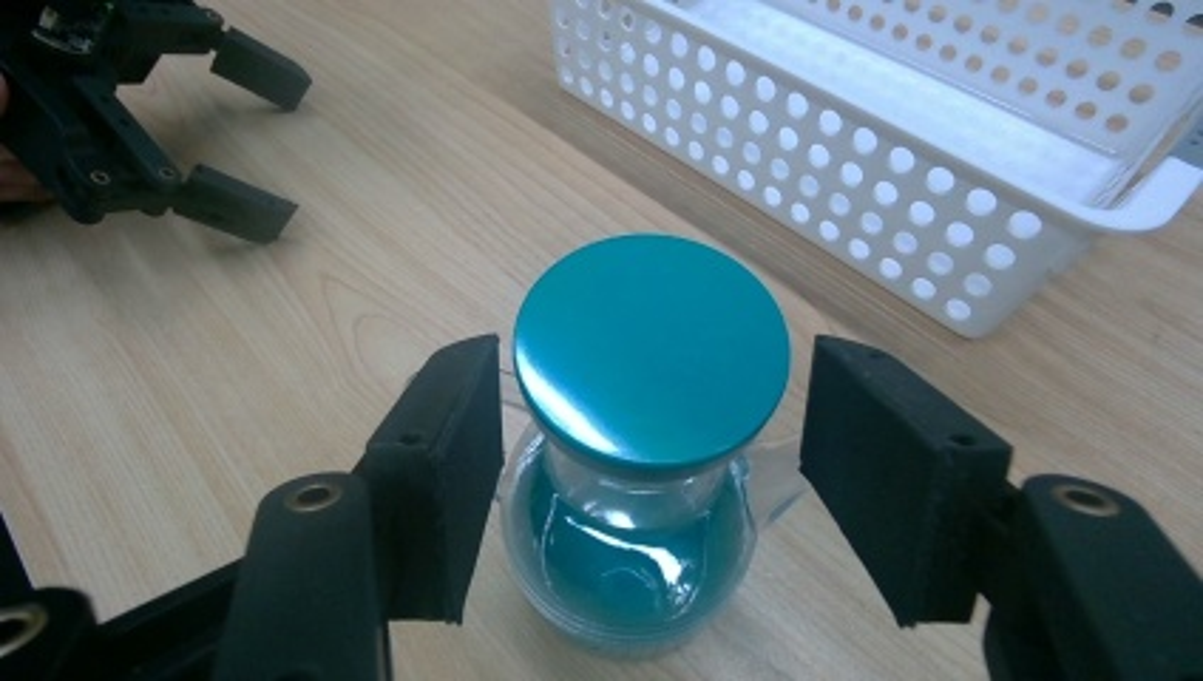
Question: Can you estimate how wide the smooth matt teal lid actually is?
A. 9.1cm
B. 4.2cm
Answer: B.

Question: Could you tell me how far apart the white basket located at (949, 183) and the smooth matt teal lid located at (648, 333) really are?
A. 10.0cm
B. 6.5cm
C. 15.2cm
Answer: C.

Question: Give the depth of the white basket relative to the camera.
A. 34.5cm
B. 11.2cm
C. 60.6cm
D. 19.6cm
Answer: D.

